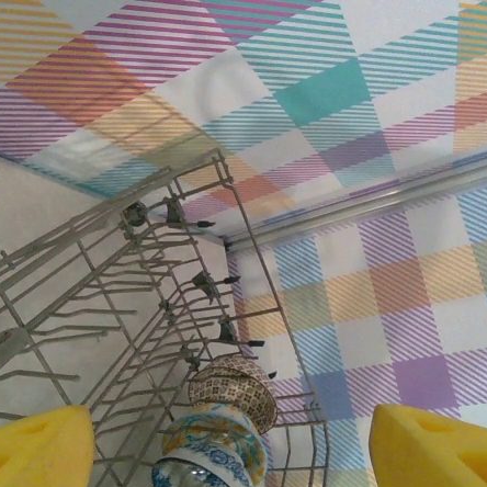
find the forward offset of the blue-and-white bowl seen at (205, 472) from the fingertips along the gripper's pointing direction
21.0 cm
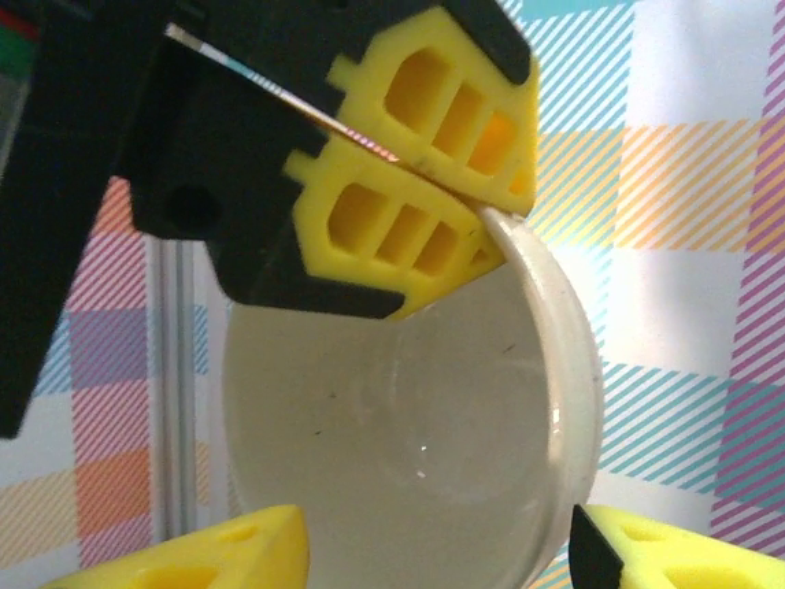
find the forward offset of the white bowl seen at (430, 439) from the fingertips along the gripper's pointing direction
6.9 cm
